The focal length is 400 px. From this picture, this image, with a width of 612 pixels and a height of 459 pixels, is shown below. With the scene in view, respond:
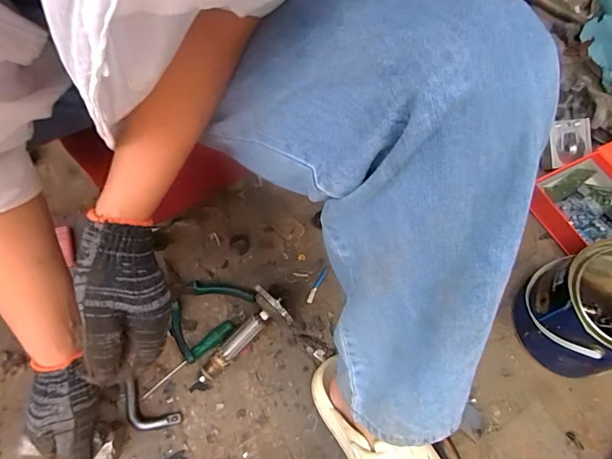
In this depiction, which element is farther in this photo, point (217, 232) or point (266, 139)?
point (217, 232)

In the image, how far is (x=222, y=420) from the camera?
529 millimetres

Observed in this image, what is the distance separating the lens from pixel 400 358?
0.367 meters

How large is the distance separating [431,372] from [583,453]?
1.130 ft

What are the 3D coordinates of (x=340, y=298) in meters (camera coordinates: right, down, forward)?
(0.055, 0.109, 0.628)

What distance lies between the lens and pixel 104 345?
304 mm

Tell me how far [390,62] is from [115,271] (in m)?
0.242

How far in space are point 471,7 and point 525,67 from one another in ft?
0.141

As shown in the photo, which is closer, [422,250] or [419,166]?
[419,166]

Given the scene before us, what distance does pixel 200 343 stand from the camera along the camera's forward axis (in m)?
0.573

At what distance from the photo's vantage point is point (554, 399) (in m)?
0.535

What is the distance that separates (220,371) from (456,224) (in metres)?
0.420

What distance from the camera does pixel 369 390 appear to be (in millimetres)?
418

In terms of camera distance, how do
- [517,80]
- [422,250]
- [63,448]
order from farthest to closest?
1. [63,448]
2. [422,250]
3. [517,80]

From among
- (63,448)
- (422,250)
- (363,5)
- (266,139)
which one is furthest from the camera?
(63,448)

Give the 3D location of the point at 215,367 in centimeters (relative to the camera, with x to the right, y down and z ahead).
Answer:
(-12.3, 18.8, 55.1)

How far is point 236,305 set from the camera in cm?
62.3

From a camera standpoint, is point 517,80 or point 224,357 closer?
point 517,80

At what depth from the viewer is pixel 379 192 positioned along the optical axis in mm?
271

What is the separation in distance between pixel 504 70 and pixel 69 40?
217mm

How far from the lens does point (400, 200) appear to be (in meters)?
0.264

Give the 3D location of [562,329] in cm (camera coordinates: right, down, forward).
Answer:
(32.1, 12.5, 48.4)

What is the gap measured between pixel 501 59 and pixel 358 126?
8.8 cm
